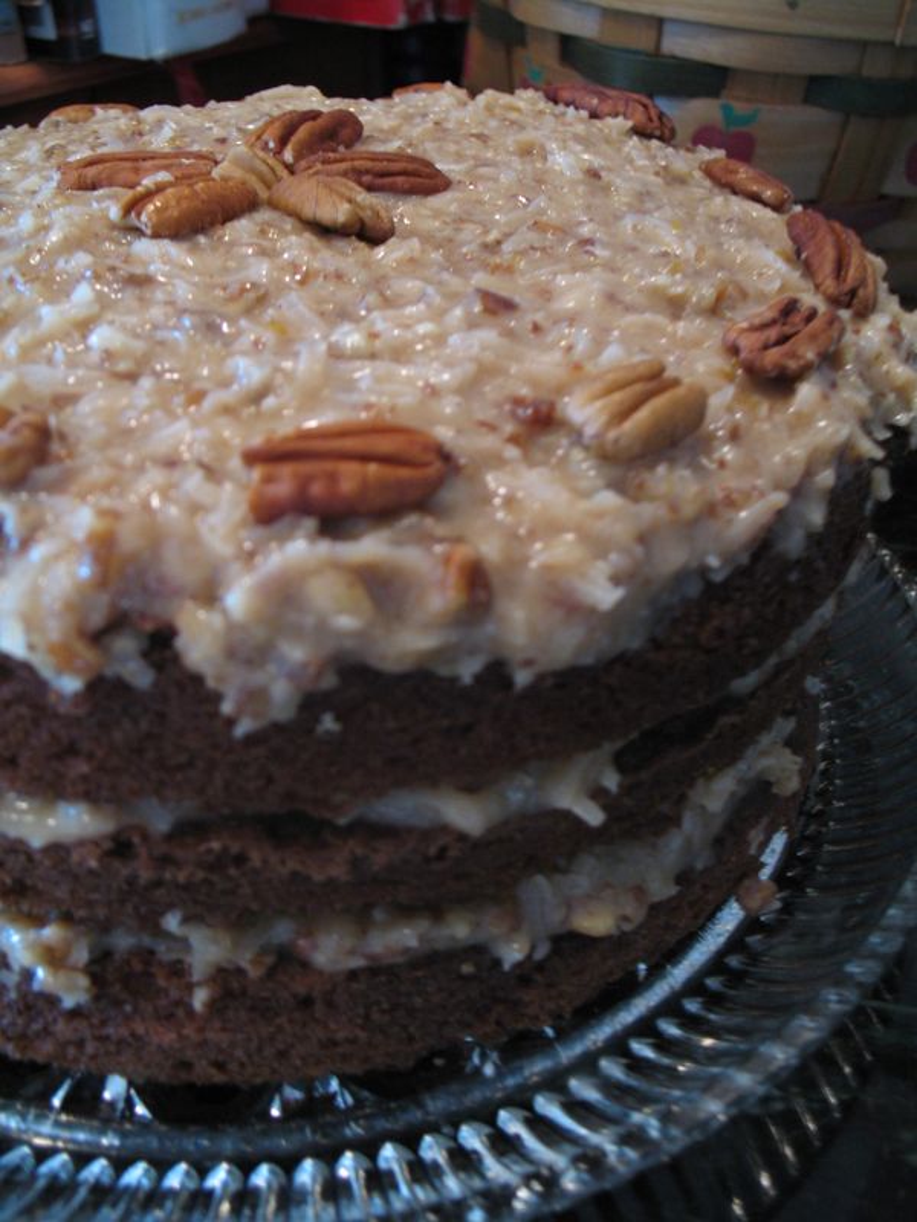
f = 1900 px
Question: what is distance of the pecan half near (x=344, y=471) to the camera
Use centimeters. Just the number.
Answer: 29.4

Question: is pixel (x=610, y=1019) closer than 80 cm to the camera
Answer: yes

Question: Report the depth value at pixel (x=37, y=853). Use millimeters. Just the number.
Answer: 329

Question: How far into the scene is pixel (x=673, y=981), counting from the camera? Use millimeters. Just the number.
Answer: 385

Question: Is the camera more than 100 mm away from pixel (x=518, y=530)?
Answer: yes

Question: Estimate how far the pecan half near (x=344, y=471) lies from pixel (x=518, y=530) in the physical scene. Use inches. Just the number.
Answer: 1.2

